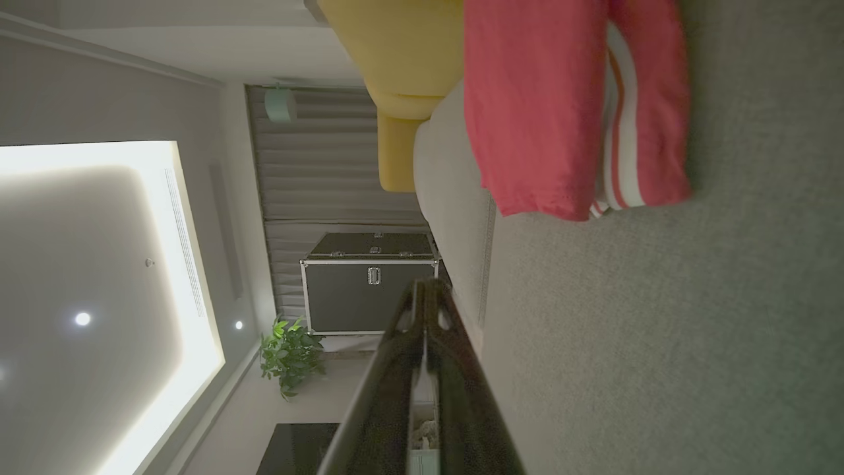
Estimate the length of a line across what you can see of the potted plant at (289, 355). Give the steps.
Real size: about 62.5 cm
Edge pixels: (269, 335), (310, 376)
Apparent size = sqrt((310 - 269)^2 + (376 - 335)^2) = 58 px
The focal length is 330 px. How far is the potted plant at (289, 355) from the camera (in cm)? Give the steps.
Distance from the camera = focal length * real size / apparent size = 330 * 62.5 / 58 = 355.6 cm
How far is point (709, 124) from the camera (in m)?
0.119
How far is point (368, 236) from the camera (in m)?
3.456
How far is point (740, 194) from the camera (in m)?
0.108
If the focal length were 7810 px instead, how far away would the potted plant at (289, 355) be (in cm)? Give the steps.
Distance from the camera = focal length * real size / apparent size = 7810 * 62.5 / 58 = 8415.9 cm
